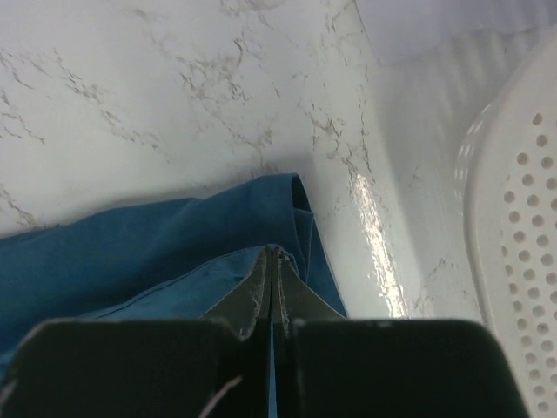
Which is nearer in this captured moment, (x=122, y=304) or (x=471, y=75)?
(x=471, y=75)

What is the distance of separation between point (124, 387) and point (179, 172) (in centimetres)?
19.0

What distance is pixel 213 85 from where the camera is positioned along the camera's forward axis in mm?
195

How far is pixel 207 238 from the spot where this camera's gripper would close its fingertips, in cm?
7.1

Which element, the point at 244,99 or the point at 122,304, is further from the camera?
the point at 122,304

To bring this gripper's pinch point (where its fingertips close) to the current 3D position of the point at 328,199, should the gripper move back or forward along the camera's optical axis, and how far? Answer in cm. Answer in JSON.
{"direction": "forward", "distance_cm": 5.3}

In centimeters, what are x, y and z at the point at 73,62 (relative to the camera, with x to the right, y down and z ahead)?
(-12.2, -8.9, 20.3)

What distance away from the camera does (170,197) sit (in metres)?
0.214

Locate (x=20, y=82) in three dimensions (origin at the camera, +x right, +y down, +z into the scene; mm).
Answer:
(-160, -79, 210)

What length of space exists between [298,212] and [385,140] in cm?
6.3

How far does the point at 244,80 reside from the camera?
0.631 ft

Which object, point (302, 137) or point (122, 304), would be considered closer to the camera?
point (302, 137)

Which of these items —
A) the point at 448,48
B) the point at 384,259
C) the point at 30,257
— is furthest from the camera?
the point at 30,257

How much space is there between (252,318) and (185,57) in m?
0.168

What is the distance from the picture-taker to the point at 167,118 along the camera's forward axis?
203 mm

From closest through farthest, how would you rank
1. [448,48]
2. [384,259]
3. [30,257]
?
1. [448,48]
2. [384,259]
3. [30,257]

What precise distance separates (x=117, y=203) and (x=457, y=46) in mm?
218

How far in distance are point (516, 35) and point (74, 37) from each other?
24.3cm

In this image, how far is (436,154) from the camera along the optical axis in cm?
18.9

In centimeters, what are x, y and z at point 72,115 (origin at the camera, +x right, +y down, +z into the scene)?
(-12.7, -5.9, 21.0)

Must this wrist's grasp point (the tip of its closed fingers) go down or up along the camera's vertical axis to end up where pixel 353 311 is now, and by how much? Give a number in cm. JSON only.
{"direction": "down", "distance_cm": 4.4}

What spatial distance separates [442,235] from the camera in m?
0.199

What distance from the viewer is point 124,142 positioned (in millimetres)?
210

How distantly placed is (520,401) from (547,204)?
0.205m

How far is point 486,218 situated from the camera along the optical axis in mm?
110

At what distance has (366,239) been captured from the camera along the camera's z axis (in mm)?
205

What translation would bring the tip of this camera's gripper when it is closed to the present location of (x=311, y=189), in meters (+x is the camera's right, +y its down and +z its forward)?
(0.022, -0.033, 0.053)
